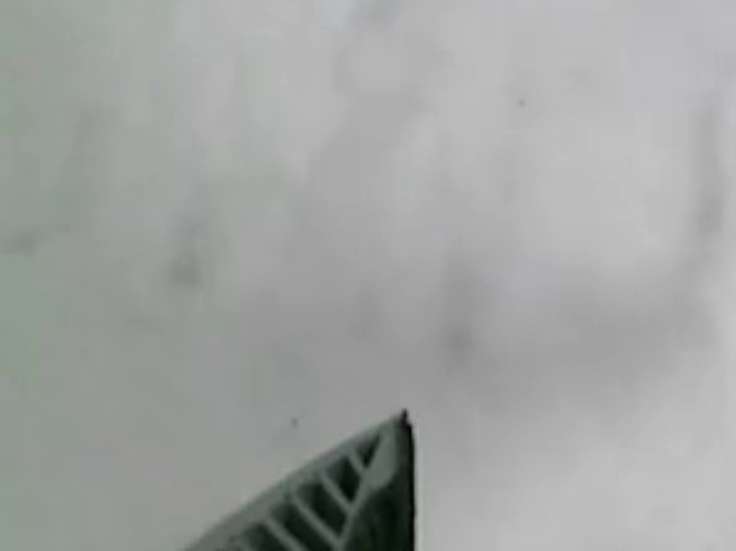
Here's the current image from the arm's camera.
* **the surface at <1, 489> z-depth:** 18.3 centimeters.
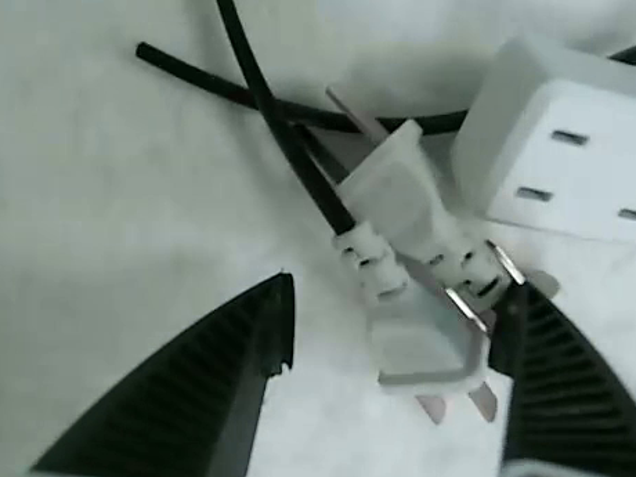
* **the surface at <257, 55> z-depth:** 13.3 centimeters.
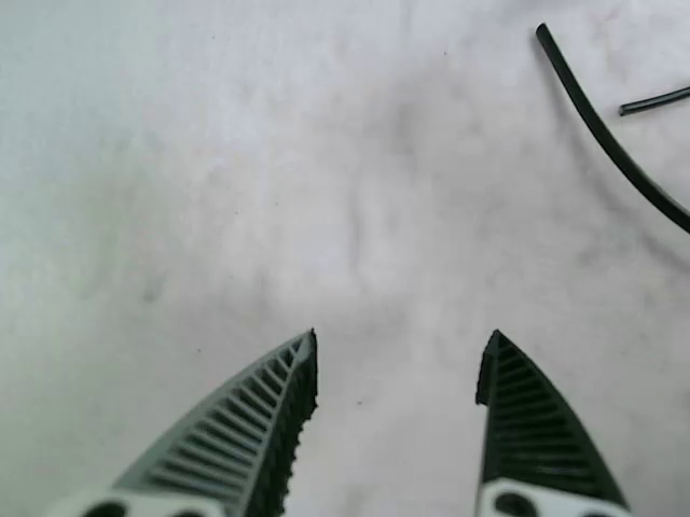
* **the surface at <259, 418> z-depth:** 9.2 centimeters.
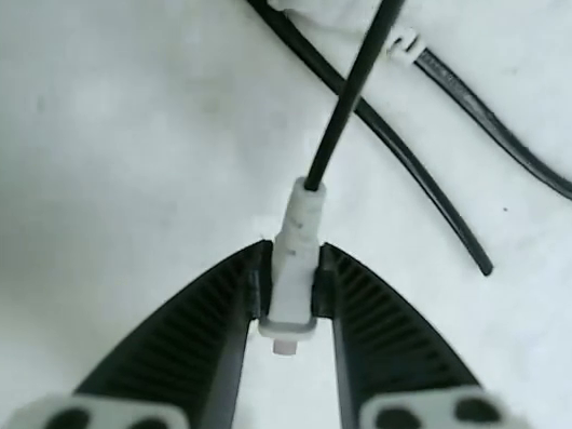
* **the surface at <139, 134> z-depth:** 14.2 centimeters.
